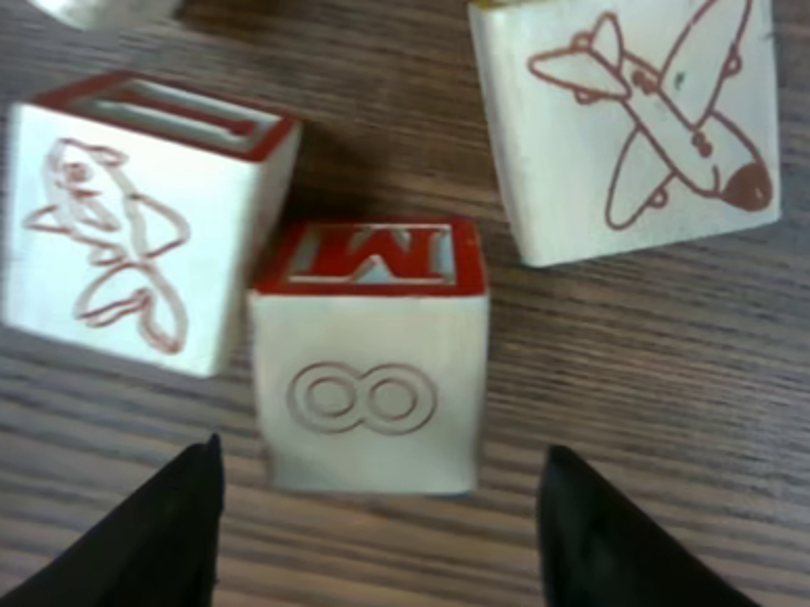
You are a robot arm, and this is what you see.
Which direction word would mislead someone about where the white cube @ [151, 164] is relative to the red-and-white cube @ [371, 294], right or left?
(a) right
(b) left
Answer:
a
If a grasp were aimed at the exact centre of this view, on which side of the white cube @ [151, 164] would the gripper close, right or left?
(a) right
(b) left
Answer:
a
